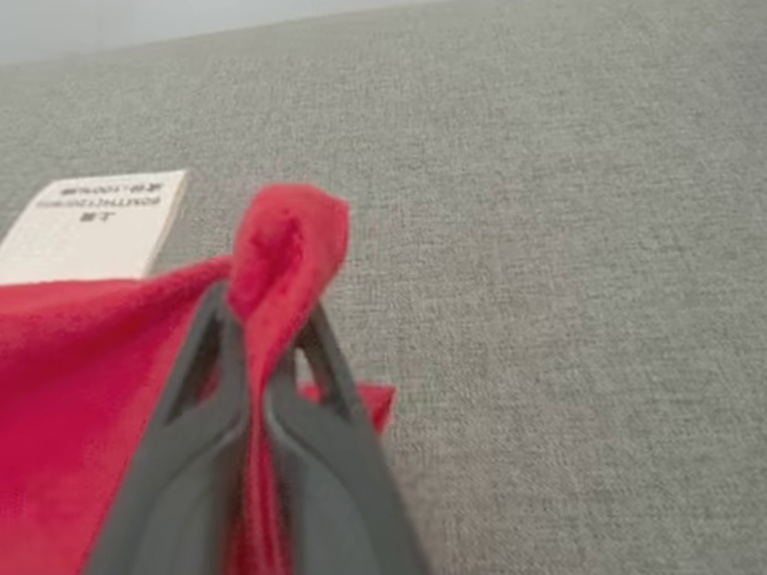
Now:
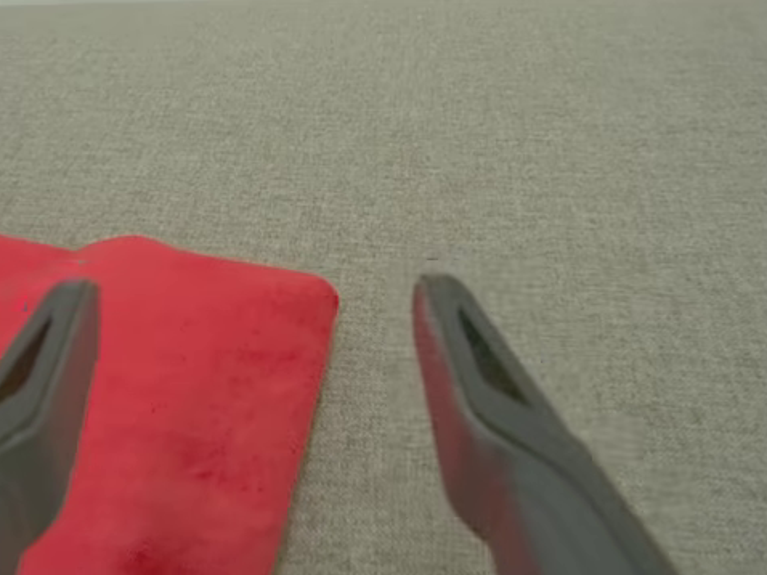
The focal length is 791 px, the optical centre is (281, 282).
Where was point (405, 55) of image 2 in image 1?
[256, 109]
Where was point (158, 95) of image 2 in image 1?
out of view
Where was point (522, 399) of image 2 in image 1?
on the gripper
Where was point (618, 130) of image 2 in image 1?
[477, 182]
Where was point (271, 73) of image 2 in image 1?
[109, 148]
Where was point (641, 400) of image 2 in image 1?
[466, 562]
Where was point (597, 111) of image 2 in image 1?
[457, 158]
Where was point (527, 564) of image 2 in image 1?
on the gripper
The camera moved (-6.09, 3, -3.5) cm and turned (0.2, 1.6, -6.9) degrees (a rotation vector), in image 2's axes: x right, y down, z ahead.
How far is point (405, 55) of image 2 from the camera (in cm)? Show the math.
Same point in image 1: (256, 109)
Lens distortion: small
With the camera's turn undone = (256, 109) rotated by (-0.2, -1.6, 6.9) degrees = (255, 109)
Shift in x = 255 - 405 = -150 px
Pixels from centre = 255 - 281 = -26 px
Depth = (focal length · move right - pixels from centre · move ahead) / shift = (791 · (-6.09) - (-26) · (-3.5)) / (-150) = (-4817.19 - 91) / (-150) = -4908.19 / (-150) = 32.7 cm
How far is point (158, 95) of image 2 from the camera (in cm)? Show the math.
Same point in image 1: out of view, so can't triangulate
Depth ≈ 31.4 cm
